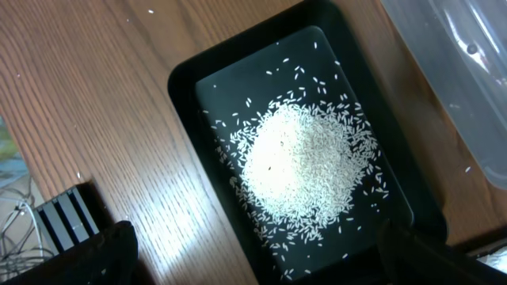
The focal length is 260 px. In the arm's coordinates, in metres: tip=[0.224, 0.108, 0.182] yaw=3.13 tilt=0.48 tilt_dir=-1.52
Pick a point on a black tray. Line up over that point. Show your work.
Black tray: at (220, 77)
Spot straight below the gripper: (260, 177)
Offset right in the image ≈ -0.045 m
Offset up in the image ≈ 0.110 m
Image right, in the arm's axes = (cos(yaw), sin(yaw)) = (cos(3.13), sin(3.13)) = (-1.000, 0.012)
Image up, in the arm's axes = (-sin(yaw), cos(yaw)) = (-0.012, -1.000)
Move = offset right × image right + offset up × image up = -0.045 × (-1.000, 0.012) + 0.110 × (-0.012, -1.000) = (0.044, -0.111) m
Goal = tip + move = (0.224, 0.108) + (0.044, -0.111) = (0.268, -0.003) m
Distance to move = √(0.044² + (-0.111)²) = 0.119 m
Lined up before the move (within 0.02 m)? 0.119 ≥ 0.02, so no
